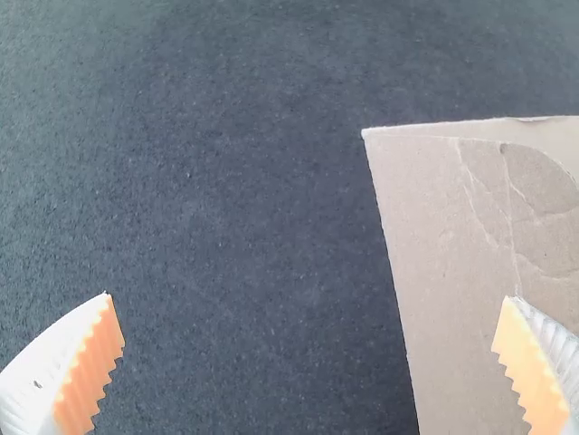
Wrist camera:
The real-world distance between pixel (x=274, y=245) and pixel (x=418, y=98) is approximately 15.4 cm.
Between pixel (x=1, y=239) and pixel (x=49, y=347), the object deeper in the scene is pixel (x=1, y=239).
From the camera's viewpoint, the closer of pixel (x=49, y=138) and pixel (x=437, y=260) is pixel (x=437, y=260).
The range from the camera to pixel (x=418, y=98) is 34.2 cm.
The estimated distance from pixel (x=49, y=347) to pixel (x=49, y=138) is 24.1 cm.
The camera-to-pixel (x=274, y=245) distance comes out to 28.1 cm.
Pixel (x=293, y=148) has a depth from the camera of 31.0 cm.
